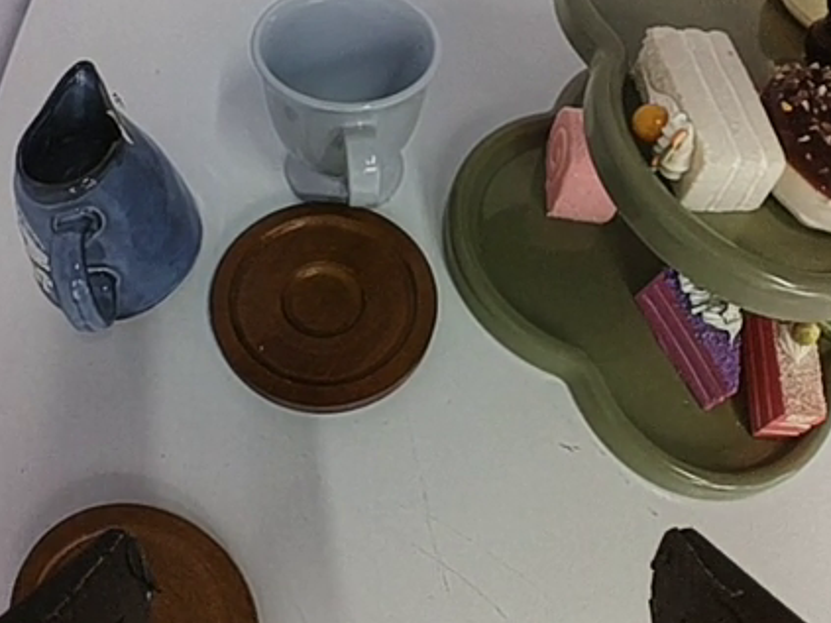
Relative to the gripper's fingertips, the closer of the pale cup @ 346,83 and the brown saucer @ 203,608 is the brown saucer.
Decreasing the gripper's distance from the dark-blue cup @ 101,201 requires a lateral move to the left.
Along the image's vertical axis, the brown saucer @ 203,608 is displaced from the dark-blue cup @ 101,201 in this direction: down.
